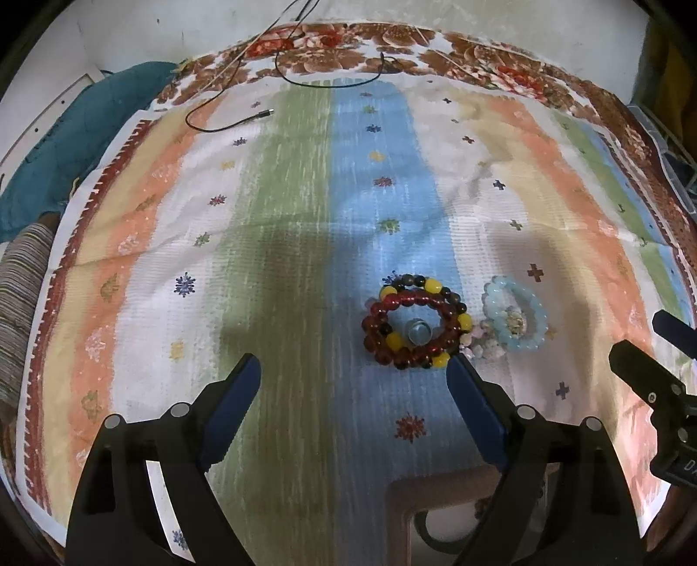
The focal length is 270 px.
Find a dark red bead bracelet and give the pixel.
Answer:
(412, 327)

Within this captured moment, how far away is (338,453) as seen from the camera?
0.156 m

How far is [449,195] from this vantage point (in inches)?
10.14

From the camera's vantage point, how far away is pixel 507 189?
0.854ft

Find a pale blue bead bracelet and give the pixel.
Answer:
(516,316)

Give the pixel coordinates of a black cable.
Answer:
(263, 114)

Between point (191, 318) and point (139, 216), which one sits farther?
point (139, 216)

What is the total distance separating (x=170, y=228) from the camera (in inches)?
9.62

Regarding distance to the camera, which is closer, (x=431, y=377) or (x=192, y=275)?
(x=431, y=377)

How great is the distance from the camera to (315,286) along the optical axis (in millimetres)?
215

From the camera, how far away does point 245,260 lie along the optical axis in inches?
8.67

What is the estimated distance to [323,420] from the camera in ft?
0.549

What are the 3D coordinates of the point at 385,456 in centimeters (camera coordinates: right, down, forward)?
(2.3, 11.6, 15.7)

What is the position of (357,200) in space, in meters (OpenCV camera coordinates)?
(0.005, -0.086, 0.255)

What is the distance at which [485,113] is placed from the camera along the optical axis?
353 millimetres

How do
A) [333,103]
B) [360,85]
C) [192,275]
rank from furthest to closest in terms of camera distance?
[360,85], [333,103], [192,275]

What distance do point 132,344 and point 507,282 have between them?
35.0 centimetres

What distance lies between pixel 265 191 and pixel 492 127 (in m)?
0.358

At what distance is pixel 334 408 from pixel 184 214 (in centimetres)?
25.7

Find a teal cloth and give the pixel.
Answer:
[65, 144]

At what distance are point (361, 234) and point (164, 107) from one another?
2.097ft
